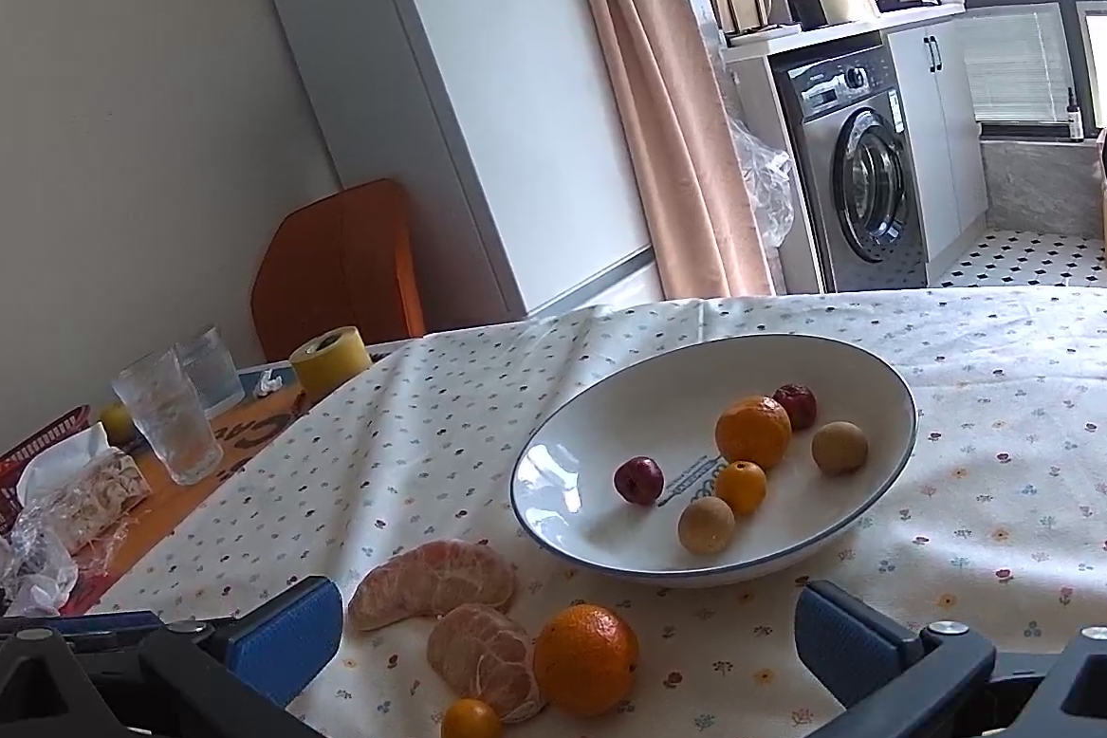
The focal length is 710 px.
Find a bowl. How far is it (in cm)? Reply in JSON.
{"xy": [901, 452], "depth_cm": 28.2}
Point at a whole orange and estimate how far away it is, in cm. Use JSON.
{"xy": [585, 658], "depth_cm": 25.0}
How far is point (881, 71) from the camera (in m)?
1.77
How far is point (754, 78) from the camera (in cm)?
150.4
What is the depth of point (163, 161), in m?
1.23
